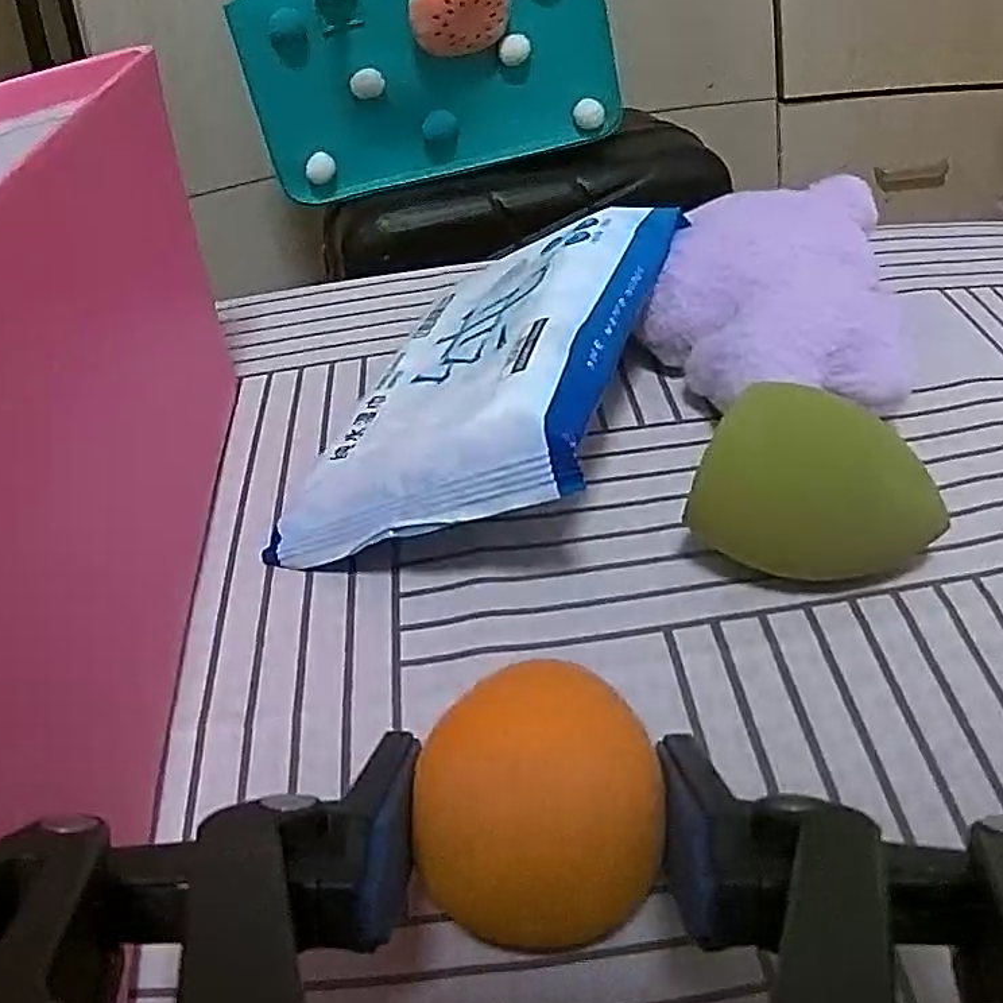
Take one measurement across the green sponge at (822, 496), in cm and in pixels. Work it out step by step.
Real span: about 3.8 cm
Edge pixels: (782, 578), (865, 410)
Apparent span = sqrt((865 - 782)^2 + (578 - 410)^2) = 187 px
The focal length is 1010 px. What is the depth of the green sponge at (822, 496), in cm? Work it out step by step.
Depth = focal length * real span / apparent span = 1010 * 3.8 / 187 = 20.5 cm
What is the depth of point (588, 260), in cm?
24.2
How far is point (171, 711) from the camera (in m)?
0.19
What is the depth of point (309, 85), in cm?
71.6
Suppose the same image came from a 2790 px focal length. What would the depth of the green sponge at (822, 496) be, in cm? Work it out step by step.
Depth = focal length * real span / apparent span = 2790 * 3.8 / 187 = 56.7 cm
